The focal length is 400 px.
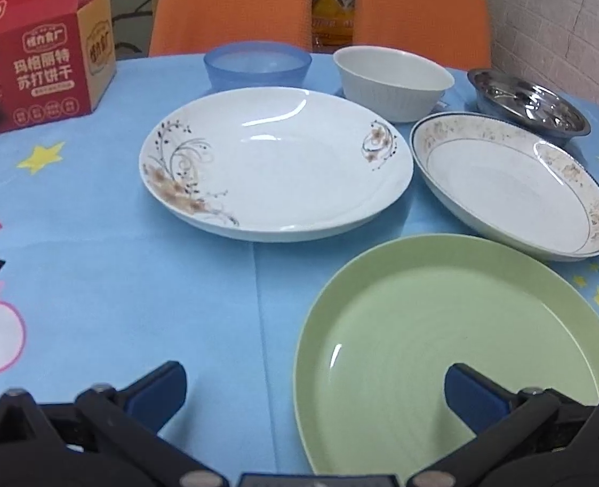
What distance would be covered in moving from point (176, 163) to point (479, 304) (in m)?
0.212

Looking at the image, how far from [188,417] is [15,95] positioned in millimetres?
353

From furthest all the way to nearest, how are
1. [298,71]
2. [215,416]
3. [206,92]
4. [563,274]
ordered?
[206,92] → [298,71] → [563,274] → [215,416]

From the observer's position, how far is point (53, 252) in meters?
0.211

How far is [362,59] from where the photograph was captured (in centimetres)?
37.1

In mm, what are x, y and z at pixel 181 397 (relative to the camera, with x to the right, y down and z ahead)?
(-43, 54, 130)

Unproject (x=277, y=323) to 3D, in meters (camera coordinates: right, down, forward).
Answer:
(-0.011, 0.038, 0.189)

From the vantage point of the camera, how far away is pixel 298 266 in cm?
21.6

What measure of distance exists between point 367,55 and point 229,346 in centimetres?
32.6

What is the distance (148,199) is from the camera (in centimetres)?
25.0

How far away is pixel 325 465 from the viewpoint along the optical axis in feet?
0.433

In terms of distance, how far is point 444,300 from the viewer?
0.665 feet

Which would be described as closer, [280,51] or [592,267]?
[592,267]

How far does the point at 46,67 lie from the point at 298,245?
298mm

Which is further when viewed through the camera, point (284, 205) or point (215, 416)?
point (284, 205)

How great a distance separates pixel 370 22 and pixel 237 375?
0.881 metres

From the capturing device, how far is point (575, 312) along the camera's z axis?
18.6 cm

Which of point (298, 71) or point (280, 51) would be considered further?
point (280, 51)

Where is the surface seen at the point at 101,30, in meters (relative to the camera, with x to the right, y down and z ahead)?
(-0.213, -0.230, 0.342)

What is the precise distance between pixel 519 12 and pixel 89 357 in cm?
124.2

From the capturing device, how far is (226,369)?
0.169 metres

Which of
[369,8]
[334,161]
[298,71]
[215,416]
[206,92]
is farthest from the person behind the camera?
[369,8]

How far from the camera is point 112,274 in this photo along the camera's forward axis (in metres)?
0.203
